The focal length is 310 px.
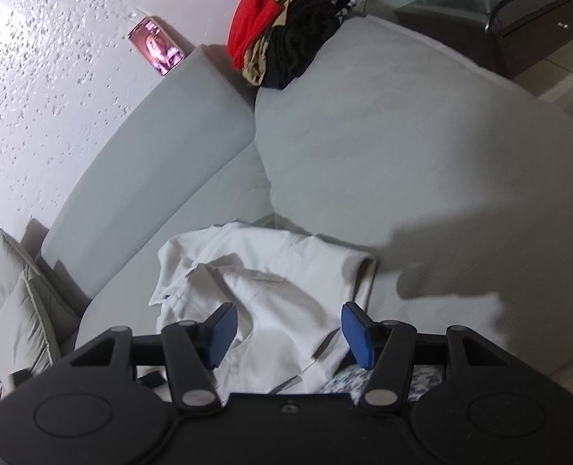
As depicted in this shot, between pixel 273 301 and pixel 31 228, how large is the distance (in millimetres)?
1097

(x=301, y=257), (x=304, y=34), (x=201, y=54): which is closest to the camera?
(x=301, y=257)

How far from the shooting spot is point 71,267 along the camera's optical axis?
2.641ft

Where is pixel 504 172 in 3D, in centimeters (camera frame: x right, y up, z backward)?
(13.3, 3.7, -15.4)

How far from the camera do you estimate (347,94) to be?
30.5cm

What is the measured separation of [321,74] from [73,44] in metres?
0.66

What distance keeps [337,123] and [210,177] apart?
0.41 meters

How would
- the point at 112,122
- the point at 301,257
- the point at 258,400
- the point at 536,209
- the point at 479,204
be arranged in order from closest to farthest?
the point at 258,400 < the point at 536,209 < the point at 479,204 < the point at 301,257 < the point at 112,122

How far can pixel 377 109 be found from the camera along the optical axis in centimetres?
25.9

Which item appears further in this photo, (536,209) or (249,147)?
(249,147)

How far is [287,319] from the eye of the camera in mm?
236

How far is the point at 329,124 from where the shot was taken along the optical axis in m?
0.31

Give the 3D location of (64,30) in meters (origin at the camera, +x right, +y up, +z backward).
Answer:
(-0.558, 0.508, -0.503)

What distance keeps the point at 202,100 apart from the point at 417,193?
0.53m

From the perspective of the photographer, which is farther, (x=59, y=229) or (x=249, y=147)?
(x=59, y=229)

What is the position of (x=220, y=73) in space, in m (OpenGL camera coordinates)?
(-0.137, 0.330, -0.578)

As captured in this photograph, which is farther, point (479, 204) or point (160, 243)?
point (160, 243)

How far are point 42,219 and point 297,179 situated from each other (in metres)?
0.99

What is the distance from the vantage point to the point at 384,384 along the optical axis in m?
0.06

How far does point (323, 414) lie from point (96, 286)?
96.8cm

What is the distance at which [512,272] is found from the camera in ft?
0.44

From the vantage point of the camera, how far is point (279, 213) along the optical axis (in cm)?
36.9

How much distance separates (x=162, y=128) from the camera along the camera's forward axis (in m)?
0.62
